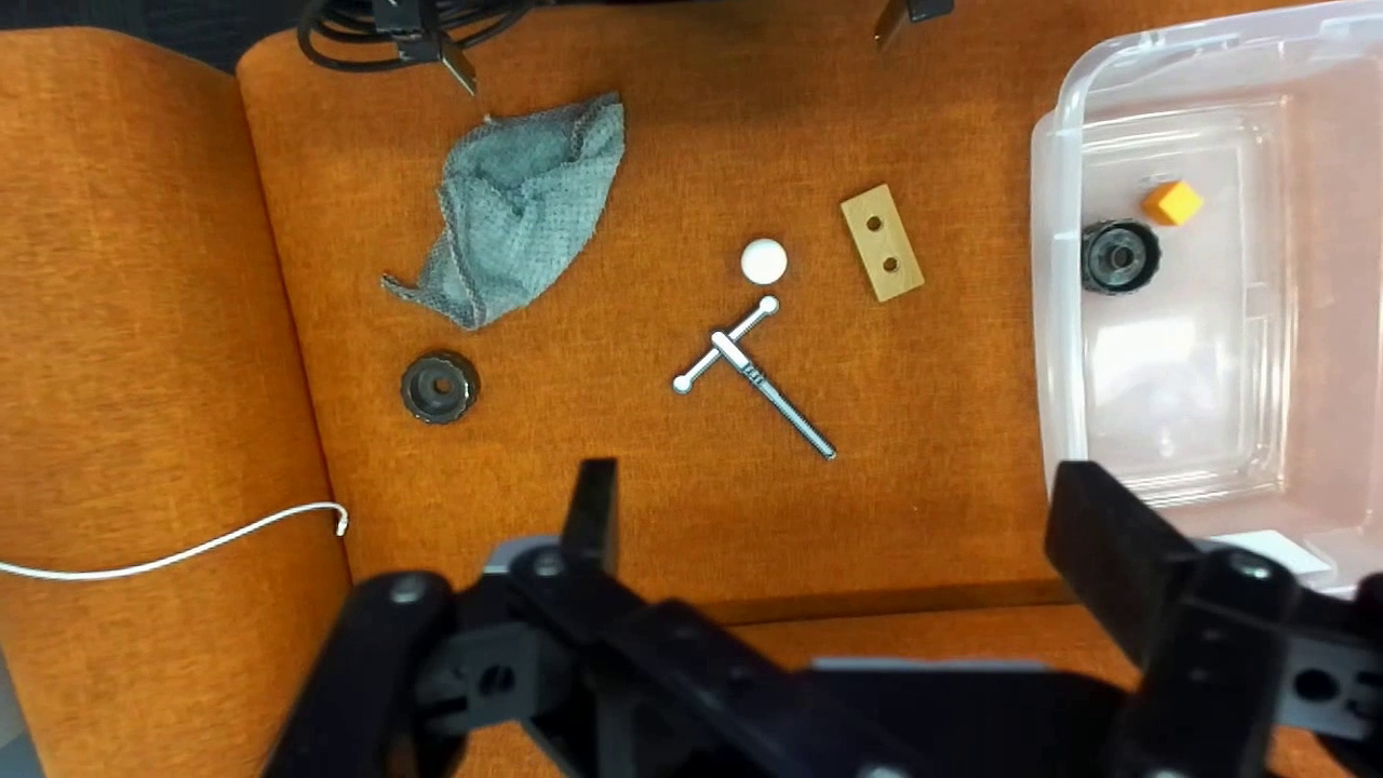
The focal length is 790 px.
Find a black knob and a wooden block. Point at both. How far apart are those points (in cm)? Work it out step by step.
Black knob: at (1120, 255), depth ≈ 63.2 cm
Wooden block: at (883, 242), depth ≈ 65.3 cm
Difference across the image ≈ 18.5 cm
Depth difference = 65.3 - 63.2 = 2.1 cm
Distance = √(difference across the image² + depth difference²) = √(18.5² + 2.1²) = 18.6 cm
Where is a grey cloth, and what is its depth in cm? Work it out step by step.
Position in the image: (528, 206)
Opposite edges: (454, 323), (565, 106)
Apparent size = √((565 - 454)² + (323 - 106)²) = 244 px
Actual size ≈ 20.1 cm
Distance = focal length × actual size / apparent size = 790 × 20.1 / 244 = 65.1 cm
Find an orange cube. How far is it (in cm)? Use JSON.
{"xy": [1172, 203], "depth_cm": 61.9}
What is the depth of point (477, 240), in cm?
63.1
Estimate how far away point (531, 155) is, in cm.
64.5
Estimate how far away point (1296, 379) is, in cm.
66.1
